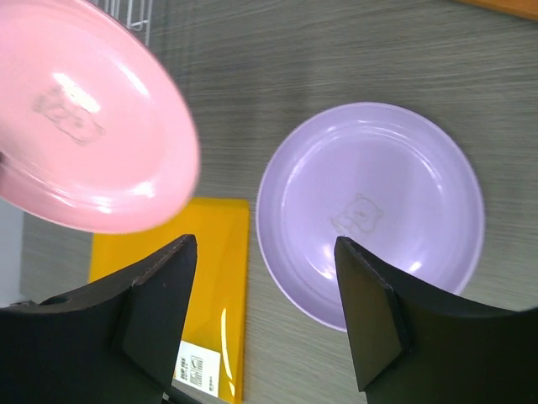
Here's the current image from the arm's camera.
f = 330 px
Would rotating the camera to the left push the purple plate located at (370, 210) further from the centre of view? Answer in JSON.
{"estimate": "yes"}
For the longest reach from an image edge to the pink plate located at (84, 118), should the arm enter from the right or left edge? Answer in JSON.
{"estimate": "right"}
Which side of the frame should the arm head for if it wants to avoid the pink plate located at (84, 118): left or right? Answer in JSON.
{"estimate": "right"}
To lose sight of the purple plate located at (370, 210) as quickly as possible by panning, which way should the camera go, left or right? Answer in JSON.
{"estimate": "left"}
